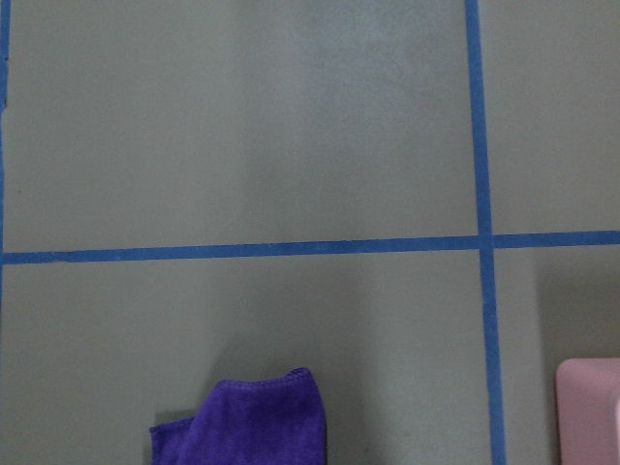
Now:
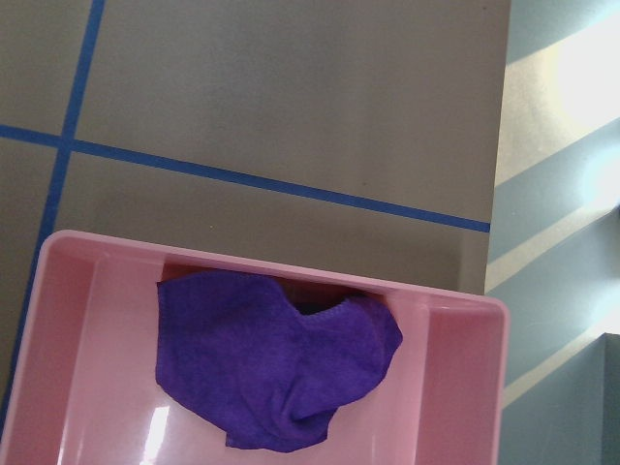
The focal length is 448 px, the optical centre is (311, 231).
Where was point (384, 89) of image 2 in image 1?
out of view
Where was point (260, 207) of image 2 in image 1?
out of view
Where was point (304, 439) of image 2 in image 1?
out of view
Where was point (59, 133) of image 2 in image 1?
[476, 232]
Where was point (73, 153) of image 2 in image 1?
[495, 251]
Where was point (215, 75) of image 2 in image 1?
out of view
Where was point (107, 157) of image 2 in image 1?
[533, 247]
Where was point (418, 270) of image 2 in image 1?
out of view
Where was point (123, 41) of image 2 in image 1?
[515, 107]
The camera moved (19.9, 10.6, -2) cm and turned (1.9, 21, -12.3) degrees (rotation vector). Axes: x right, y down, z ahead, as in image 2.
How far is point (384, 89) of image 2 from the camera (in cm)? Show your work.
Same point in image 1: out of view, so can't triangulate
Estimated depth ≈ 44.2 cm
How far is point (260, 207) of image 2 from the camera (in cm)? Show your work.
Same point in image 1: out of view, so can't triangulate
Estimated depth ≈ 40.4 cm
